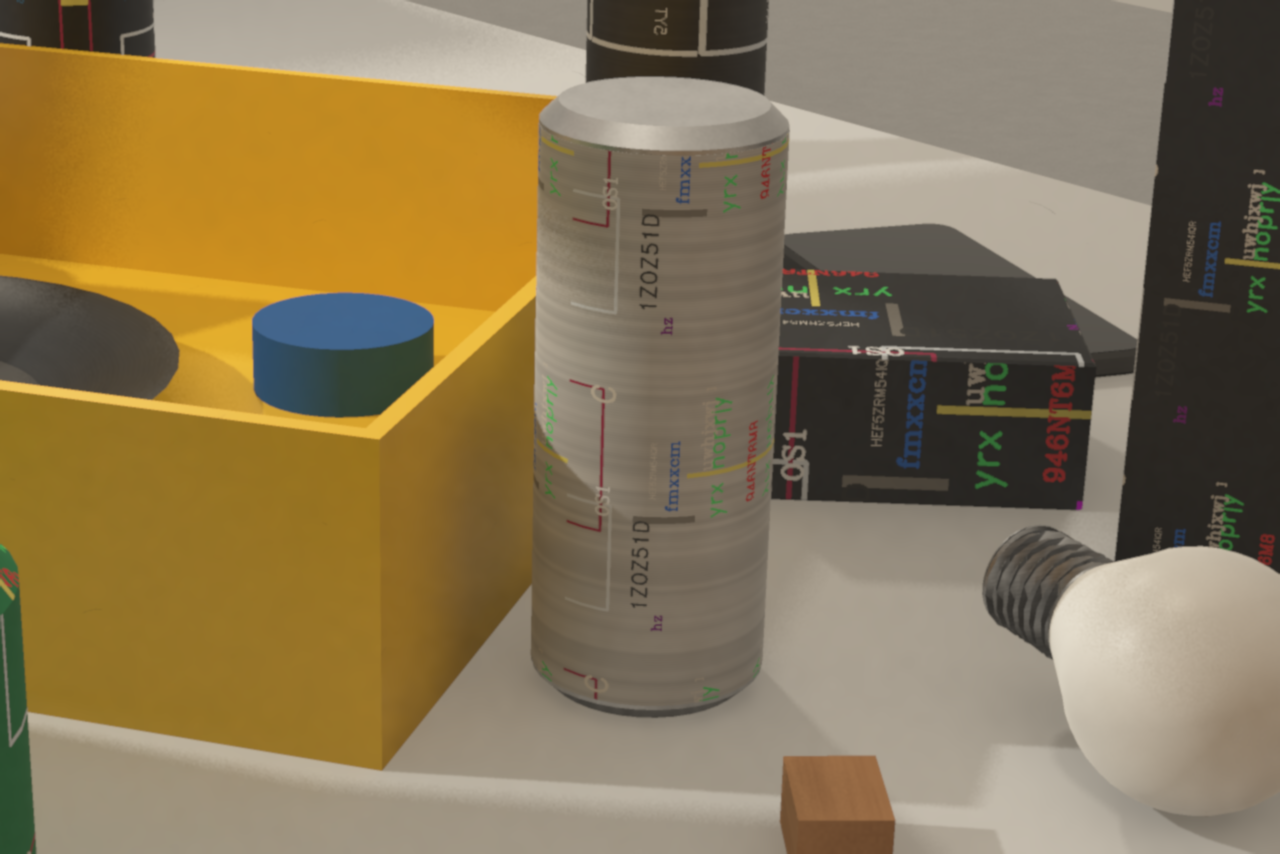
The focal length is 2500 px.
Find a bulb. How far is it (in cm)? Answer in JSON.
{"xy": [1155, 663], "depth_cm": 49.3}
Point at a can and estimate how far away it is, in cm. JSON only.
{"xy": [655, 390], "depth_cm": 52.2}
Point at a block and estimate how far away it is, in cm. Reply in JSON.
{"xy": [835, 806], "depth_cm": 48.8}
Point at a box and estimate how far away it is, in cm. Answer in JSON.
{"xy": [930, 391], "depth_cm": 66.2}
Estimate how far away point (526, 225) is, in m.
0.798
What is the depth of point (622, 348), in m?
0.520
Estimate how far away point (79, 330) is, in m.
0.745
